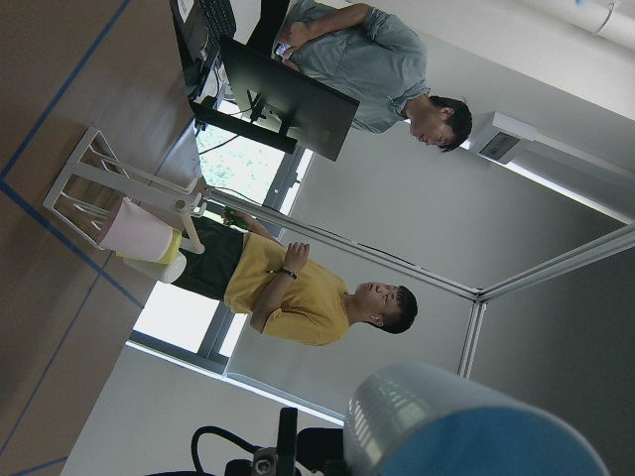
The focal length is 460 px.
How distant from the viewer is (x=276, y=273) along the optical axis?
5.536 ft

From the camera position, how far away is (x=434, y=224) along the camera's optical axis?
2.735 m

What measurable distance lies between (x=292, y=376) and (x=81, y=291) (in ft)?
5.892

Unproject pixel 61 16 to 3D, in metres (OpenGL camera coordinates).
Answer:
(-0.288, 0.252, -0.514)

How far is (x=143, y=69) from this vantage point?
2.452ft

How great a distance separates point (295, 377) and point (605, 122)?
2.050 metres

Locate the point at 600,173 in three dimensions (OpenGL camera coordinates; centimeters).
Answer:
(157.4, 37.7, -256.0)

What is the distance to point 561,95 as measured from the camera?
222.3cm

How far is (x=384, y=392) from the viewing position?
7.03 inches

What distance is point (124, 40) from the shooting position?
2.164 feet

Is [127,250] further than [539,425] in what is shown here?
Yes

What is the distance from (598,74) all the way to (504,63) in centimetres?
48.5

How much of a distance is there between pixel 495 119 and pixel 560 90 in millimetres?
336

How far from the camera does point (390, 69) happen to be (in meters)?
1.724

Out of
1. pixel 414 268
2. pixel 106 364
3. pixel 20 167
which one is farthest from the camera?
pixel 414 268

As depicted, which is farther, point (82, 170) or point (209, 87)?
point (209, 87)

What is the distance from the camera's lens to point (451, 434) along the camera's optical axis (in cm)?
18.9

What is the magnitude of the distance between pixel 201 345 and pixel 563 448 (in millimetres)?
2605

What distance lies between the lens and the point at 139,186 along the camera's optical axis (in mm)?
641

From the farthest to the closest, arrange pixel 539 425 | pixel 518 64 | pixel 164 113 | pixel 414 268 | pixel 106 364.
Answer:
pixel 518 64 > pixel 414 268 > pixel 106 364 > pixel 164 113 > pixel 539 425

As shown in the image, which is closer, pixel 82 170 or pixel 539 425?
pixel 539 425

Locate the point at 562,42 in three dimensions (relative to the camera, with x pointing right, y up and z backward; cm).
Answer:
(119.2, 97.1, -224.4)

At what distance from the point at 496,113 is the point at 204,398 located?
2101 mm
